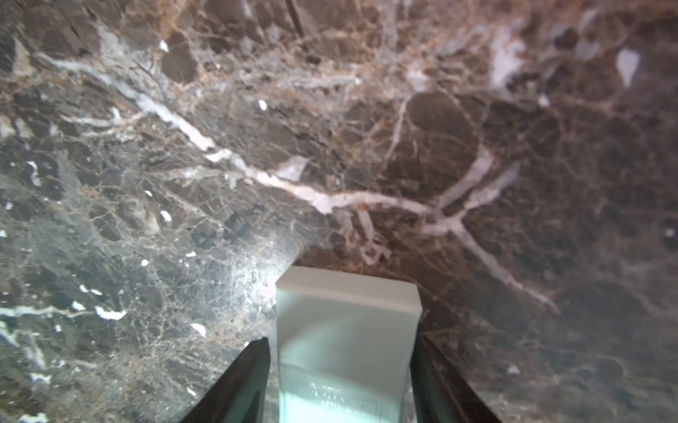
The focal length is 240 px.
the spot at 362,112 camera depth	81 millimeters
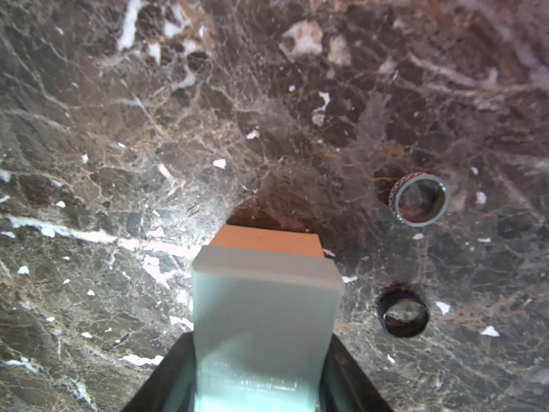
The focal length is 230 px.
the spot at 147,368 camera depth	147 millimeters
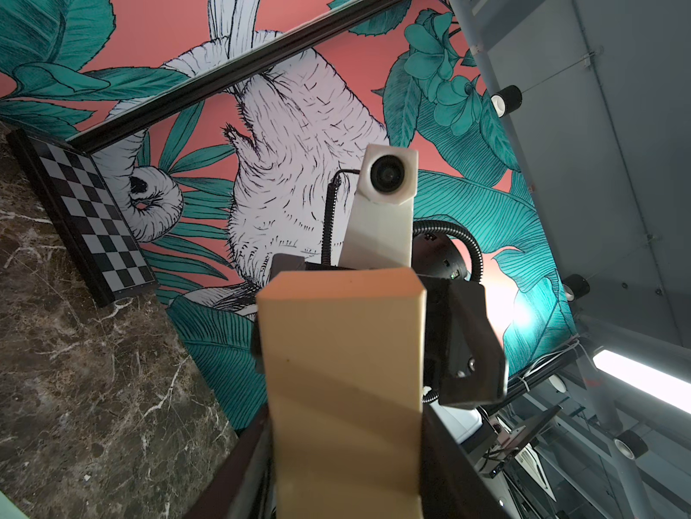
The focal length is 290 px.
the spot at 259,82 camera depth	626 millimeters
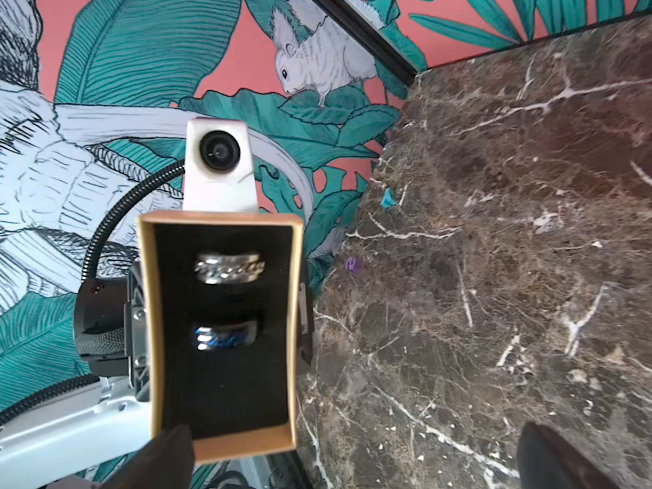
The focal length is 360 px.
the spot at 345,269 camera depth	677 millimeters
